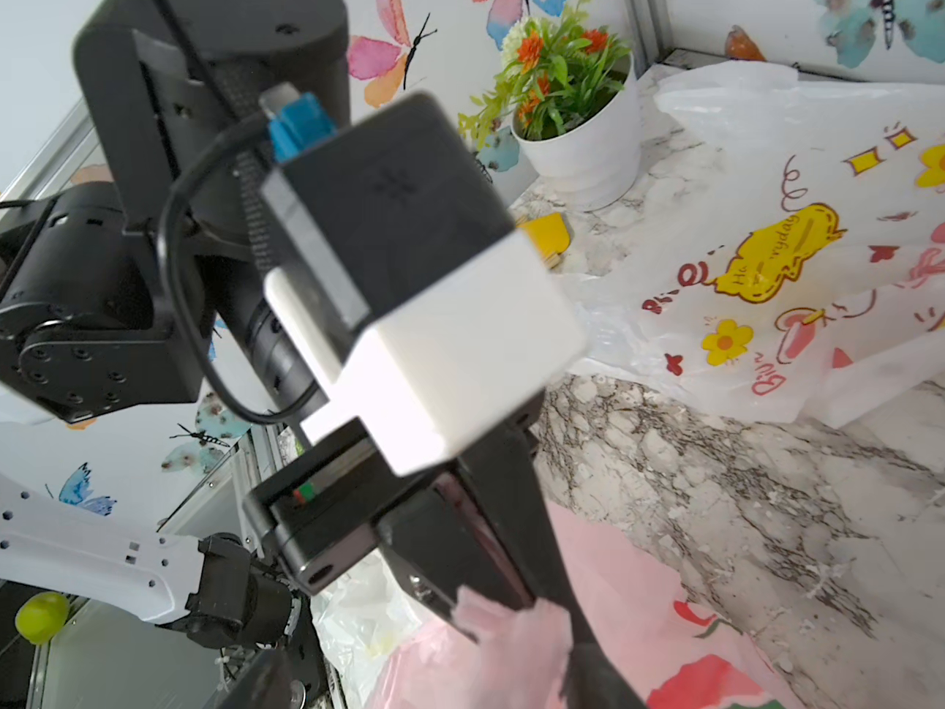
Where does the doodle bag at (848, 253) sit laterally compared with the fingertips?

288 millimetres to the right.

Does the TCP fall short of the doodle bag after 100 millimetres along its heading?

Yes.

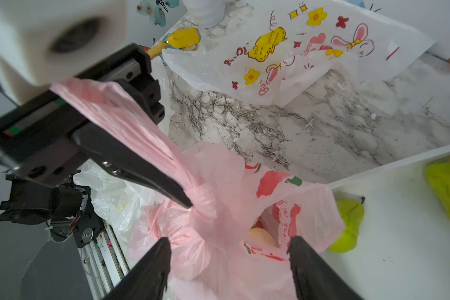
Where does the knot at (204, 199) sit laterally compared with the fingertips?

13 millimetres to the left.

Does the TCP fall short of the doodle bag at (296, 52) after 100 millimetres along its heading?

Yes.

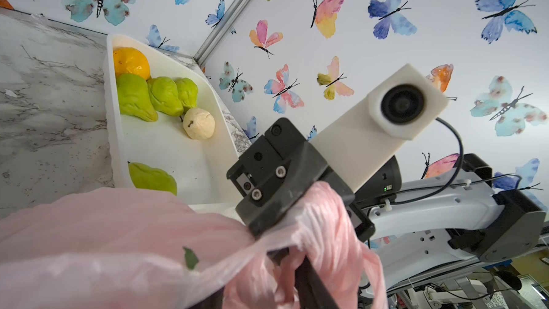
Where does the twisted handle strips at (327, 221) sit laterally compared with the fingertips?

28 millimetres to the right.

